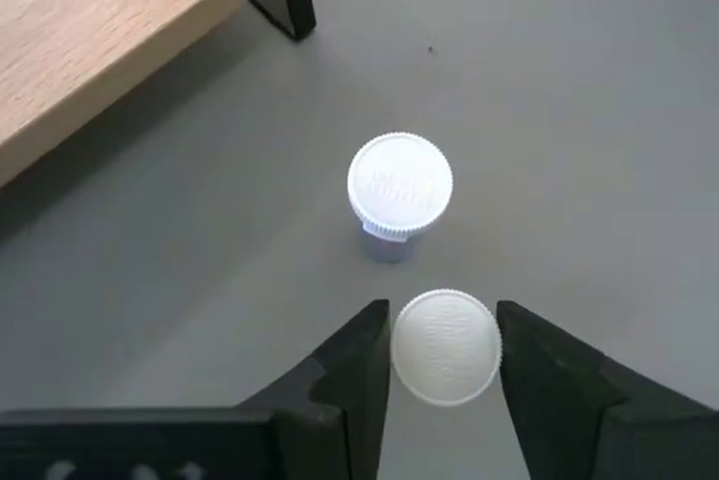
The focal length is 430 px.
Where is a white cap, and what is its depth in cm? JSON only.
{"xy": [446, 338], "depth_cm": 10.2}
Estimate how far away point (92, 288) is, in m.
0.158
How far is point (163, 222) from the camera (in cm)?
16.6
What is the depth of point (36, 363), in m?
0.150
